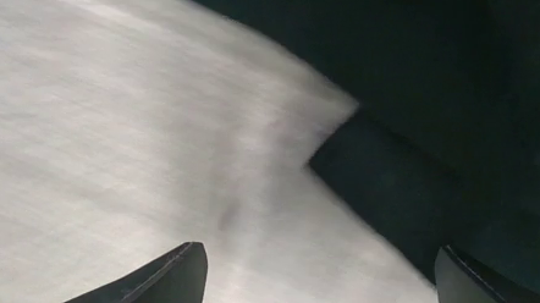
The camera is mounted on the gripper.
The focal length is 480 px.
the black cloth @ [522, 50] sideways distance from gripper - Right: 5.3 centimeters
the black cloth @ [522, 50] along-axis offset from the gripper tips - 2.7 centimeters
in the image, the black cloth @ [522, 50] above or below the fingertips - Above
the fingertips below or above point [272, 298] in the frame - Above
